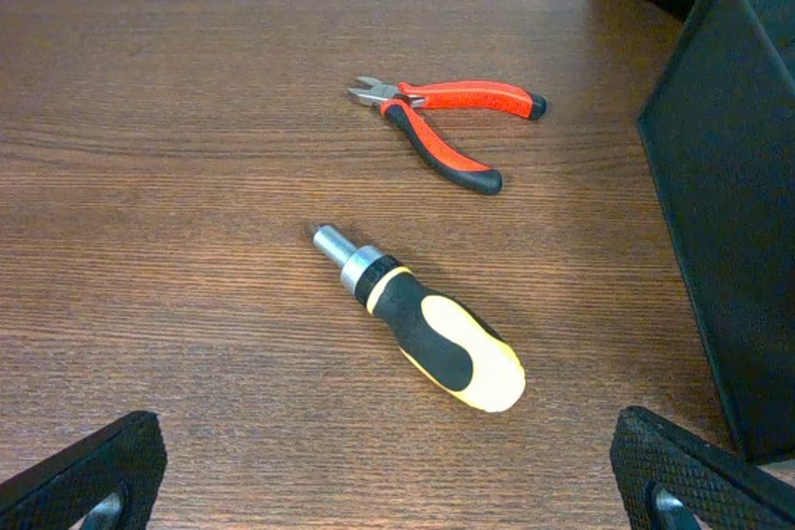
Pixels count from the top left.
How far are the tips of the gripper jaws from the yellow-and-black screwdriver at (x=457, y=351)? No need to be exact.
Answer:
The yellow-and-black screwdriver sits 0.08 m from the gripper's fingertips.
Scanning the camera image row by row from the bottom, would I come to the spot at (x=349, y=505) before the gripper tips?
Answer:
Yes.
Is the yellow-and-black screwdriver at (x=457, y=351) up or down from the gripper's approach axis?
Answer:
In gripper coordinates, pointing straight at the yellow-and-black screwdriver at (x=457, y=351) requires the gripper to move down.
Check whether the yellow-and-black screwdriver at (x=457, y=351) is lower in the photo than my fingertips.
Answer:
No.
